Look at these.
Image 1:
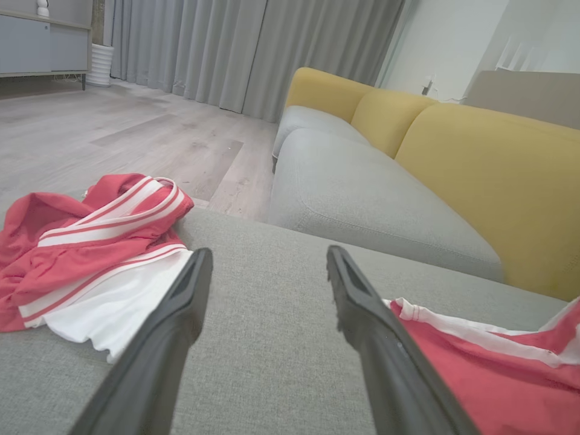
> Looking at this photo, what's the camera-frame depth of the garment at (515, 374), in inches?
10.6 inches
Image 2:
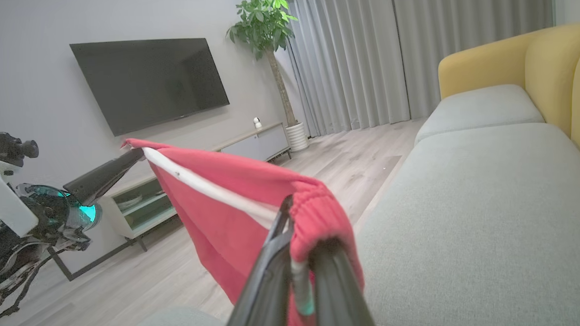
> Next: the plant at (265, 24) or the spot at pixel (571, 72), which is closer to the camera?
the spot at pixel (571, 72)
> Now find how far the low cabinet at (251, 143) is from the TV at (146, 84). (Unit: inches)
42.5 inches
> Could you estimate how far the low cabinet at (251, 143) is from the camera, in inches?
107.7 inches
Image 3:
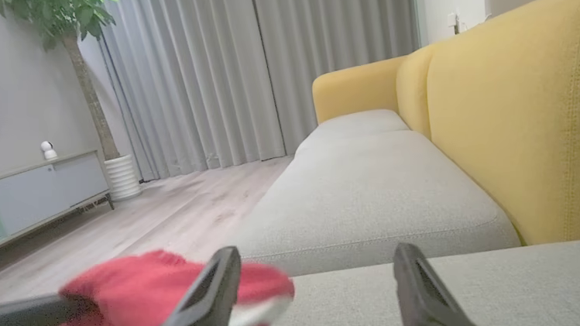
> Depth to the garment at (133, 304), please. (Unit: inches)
8.5 inches
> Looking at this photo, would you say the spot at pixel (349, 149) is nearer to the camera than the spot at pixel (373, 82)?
yes
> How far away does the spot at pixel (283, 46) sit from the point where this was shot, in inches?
151.6 inches
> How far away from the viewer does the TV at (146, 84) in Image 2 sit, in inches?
88.8 inches
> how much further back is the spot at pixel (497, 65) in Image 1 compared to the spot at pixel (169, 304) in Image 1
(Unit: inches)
63.2 inches
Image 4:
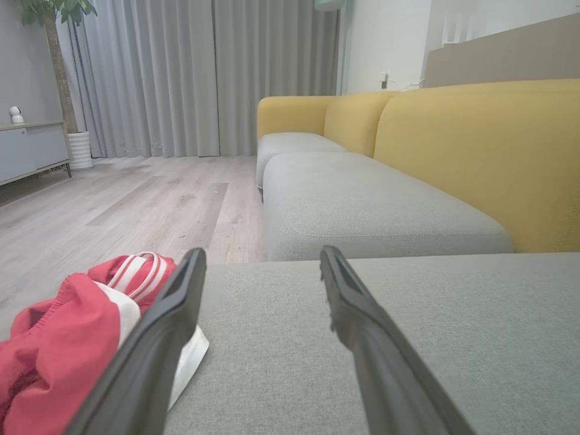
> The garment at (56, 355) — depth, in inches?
7.5 inches
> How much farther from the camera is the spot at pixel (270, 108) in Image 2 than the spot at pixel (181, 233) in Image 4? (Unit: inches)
84.2 inches
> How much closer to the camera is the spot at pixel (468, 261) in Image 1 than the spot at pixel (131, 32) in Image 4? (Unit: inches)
97.0 inches
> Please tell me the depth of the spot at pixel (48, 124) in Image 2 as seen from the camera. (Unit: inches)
70.2 inches
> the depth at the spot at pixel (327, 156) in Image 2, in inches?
112.1 inches
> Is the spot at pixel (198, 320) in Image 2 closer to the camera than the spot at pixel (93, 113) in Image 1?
yes
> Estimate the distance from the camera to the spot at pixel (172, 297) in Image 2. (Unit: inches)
47.2 inches
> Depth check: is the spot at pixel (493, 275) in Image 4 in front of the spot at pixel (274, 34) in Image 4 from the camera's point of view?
yes
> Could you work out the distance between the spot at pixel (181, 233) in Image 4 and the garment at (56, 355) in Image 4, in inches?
52.2 inches
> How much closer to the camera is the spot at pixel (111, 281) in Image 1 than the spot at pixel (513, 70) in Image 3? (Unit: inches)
16.6 inches
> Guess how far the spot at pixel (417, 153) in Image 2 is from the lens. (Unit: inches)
41.0 inches
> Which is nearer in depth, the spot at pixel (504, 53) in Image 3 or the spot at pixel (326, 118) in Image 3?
the spot at pixel (504, 53) in Image 3
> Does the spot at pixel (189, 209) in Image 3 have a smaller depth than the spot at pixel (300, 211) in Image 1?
no
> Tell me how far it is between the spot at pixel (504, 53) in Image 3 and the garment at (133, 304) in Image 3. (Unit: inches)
29.6 inches
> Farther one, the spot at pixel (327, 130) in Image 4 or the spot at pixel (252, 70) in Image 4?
the spot at pixel (252, 70) in Image 4
